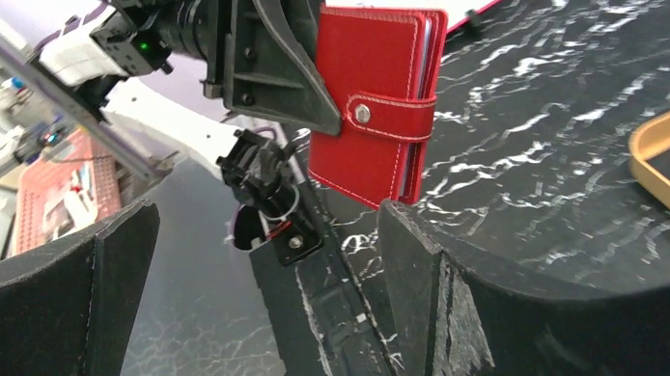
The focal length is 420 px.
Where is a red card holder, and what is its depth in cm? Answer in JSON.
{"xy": [376, 54], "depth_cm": 21.2}
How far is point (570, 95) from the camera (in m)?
0.531
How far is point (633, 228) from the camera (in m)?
0.408
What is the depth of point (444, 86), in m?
0.645
